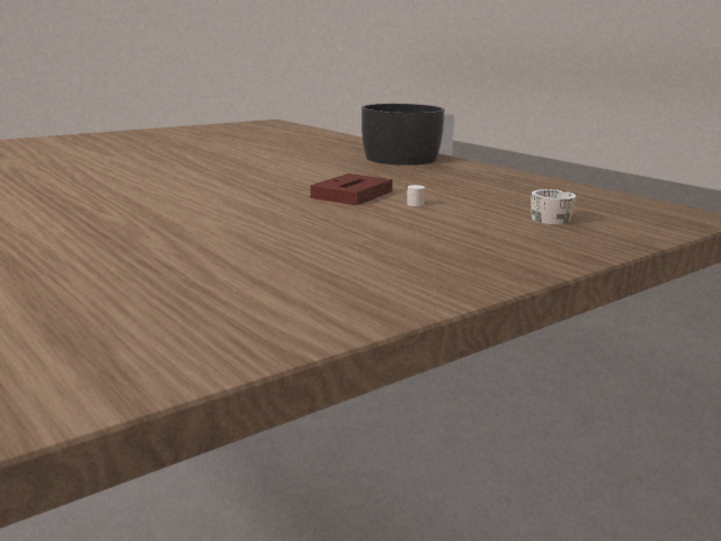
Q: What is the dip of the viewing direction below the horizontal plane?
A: 19°
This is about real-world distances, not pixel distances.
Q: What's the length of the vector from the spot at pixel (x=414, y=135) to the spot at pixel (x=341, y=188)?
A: 8.3 inches
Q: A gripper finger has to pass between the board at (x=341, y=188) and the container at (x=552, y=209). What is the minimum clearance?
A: 6.0 inches
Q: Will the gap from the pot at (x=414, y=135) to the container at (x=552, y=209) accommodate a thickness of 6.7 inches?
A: yes
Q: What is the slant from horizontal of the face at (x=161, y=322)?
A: 0°
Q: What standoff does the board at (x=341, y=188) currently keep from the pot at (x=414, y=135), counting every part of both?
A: 5.1 inches
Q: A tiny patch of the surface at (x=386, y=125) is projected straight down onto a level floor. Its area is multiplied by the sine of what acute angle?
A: 2°
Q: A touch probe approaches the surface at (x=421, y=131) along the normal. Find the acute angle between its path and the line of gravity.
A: 87°
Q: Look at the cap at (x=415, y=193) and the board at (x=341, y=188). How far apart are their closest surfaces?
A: 1.4 inches
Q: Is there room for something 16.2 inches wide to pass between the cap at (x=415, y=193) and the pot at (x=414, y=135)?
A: no
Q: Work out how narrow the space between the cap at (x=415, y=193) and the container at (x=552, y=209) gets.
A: 4.0 inches
